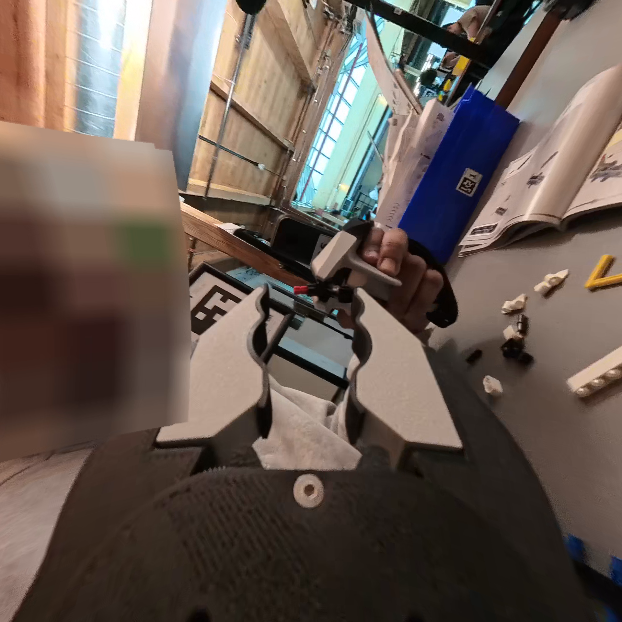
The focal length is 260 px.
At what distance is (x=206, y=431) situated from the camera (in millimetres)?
64

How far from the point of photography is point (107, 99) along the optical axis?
1622 millimetres

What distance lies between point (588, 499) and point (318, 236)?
0.878 ft

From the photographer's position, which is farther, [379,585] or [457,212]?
[457,212]

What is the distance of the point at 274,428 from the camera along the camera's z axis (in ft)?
1.017

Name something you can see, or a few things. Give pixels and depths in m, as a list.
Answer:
- white beam [599,376]: 0.132 m
- open instruction booklet [555,188]: 0.214 m

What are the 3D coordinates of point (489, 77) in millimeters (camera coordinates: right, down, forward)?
(543, -713, 796)

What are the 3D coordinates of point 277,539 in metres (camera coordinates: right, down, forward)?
(-0.006, 0.038, 0.044)

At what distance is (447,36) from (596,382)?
5.459 feet

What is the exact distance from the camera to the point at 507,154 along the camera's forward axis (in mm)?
420

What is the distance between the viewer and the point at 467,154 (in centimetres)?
43.1

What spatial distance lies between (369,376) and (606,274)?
191mm

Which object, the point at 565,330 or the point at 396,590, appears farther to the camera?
the point at 565,330

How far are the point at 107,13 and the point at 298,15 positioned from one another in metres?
4.001

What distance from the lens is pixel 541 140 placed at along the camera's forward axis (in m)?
0.325

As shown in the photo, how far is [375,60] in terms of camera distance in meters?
1.068

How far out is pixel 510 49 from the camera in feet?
2.269

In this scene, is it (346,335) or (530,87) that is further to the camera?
(346,335)
